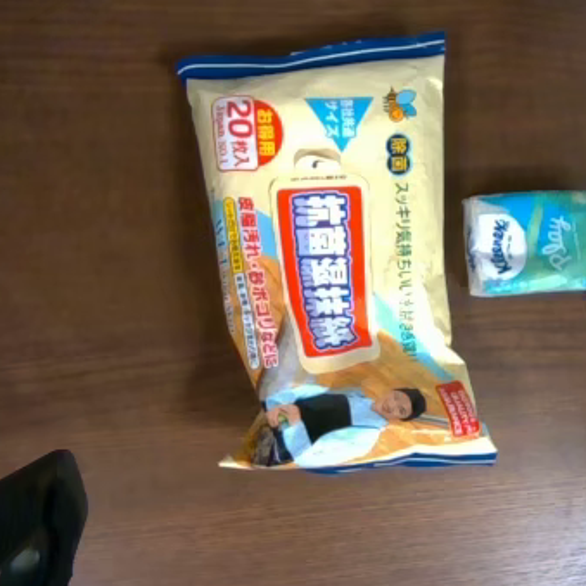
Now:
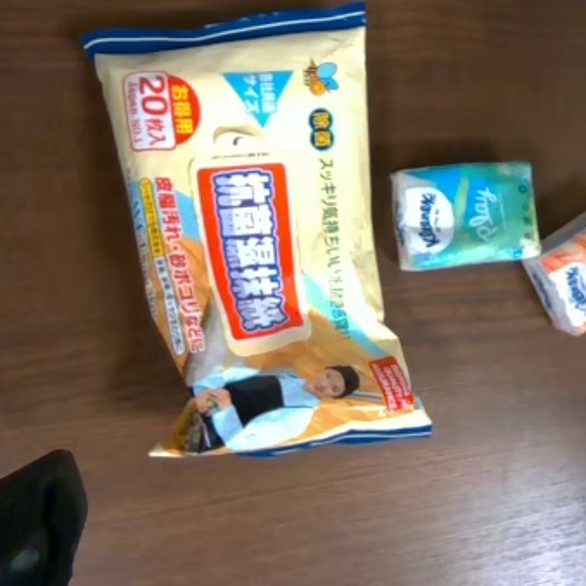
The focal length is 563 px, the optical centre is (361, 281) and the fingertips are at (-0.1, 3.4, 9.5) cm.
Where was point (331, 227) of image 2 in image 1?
[403, 250]
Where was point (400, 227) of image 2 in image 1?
[471, 252]
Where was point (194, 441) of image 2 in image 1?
[263, 454]
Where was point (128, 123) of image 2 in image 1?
[215, 145]
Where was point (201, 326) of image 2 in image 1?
[275, 343]
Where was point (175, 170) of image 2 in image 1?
[257, 190]
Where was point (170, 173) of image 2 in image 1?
[252, 193]
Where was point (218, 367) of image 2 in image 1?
[290, 383]
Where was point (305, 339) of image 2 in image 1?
[373, 360]
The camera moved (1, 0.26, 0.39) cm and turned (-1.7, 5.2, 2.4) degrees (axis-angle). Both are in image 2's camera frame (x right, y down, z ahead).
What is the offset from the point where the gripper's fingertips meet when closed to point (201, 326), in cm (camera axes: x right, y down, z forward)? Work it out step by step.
In image 1: (275, 343)
Lens distortion: small
Corrected for the turn = (275, 343) rotated by (1.7, -5.2, -2.4) degrees = (225, 332)
Shift in x = 225 - 201 = 24 px
Pixels from centre = 225 - 361 = -136 px
Depth = (focal length × move right - pixels from centre × move ahead) / shift = (563 × 1 - (-136) × 0.39) / 24 = (563 - (-53.04)) / 24 = 616.04 / 24 = 25.7 cm
Right of the camera = (x - centre x) × depth / focal length = (201 - 361) × 25.7 / 563 = -7.3 cm
Down from the camera = (y - centre y) × depth / focal length = (326 - 281) × 25.7 / 563 = 2.1 cm
From the fingertips = (right, down, depth) - fingertips = (-7.3, 2.1, 25.7) - (-0.1, 3.4, 9.5) = (-7.2, -1.3, 16.2) cm
Would the fingertips close on that exact spot? no
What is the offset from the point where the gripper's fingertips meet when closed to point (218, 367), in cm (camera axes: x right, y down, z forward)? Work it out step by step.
In image 1: (290, 383)
Lens distortion: small
Corrected for the turn = (290, 383) rotated by (1.7, -5.2, -2.4) degrees = (242, 371)
Shift in x = 242 - 218 = 24 px
Pixels from centre = 242 - 361 = -119 px
Depth = (focal length × move right - pixels from centre × move ahead) / shift = (563 × 1 - (-119) × 0.39) / 24 = (563 - (-46.41)) / 24 = 609.41 / 24 = 25.4 cm
Right of the camera = (x - centre x) × depth / focal length = (218 - 361) × 25.4 / 563 = -6.5 cm
Down from the camera = (y - centre y) × depth / focal length = (367 - 281) × 25.4 / 563 = 3.9 cm
From the fingertips = (right, down, depth) - fingertips = (-6.5, 3.9, 25.4) - (-0.1, 3.4, 9.5) = (-6.4, 0.5, 15.9) cm
Would the fingertips close on that exact spot? no
